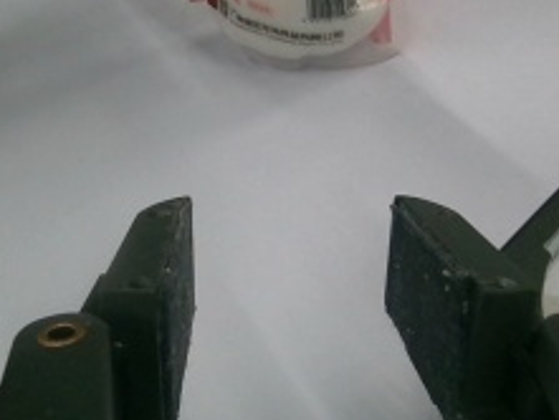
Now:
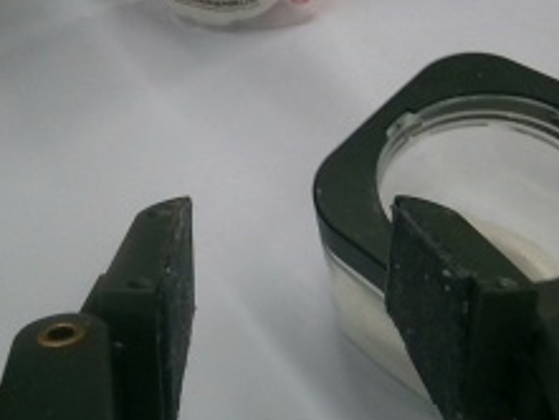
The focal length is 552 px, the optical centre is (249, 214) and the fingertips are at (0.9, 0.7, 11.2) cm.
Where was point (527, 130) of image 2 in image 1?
out of view
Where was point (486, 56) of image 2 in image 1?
out of view
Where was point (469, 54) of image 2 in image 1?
out of view
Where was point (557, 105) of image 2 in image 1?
out of view
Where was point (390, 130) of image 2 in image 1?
[551, 243]
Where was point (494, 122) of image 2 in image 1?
out of view
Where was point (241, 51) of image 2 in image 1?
[307, 93]
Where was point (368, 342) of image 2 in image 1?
out of view
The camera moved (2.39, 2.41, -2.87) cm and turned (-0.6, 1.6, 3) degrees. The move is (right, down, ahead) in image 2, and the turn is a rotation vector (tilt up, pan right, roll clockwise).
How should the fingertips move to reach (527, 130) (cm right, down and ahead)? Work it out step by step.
In image 1: out of view, so can't triangulate
Depth ≈ 14.8 cm
Right of the camera = (x − centre x) × depth ÷ focal length = (527 − 249) × 14.8 ÷ 552 = 7.5 cm
Down from the camera = (y − centre y) × depth ÷ focal length = (130 − 214) × 14.8 ÷ 552 = -2.3 cm
From the fingertips = (right, down, depth) − fingertips = (7.5, -2.3, 14.8) − (0.9, 0.7, 11.2) = (6.6, -3.0, 3.6) cm
Between the fingers? no
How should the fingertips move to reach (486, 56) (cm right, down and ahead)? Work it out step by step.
In image 1: out of view, so can't triangulate
Depth ≈ 15.6 cm
Right of the camera = (x − centre x) × depth ÷ focal length = (486 − 249) × 15.6 ÷ 552 = 6.7 cm
Down from the camera = (y − centre y) × depth ÷ focal length = (56 − 214) × 15.6 ÷ 552 = -4.5 cm
From the fingertips = (right, down, depth) − fingertips = (6.7, -4.5, 15.6) − (0.9, 0.7, 11.2) = (5.8, -5.2, 4.4) cm
Between the fingers? no
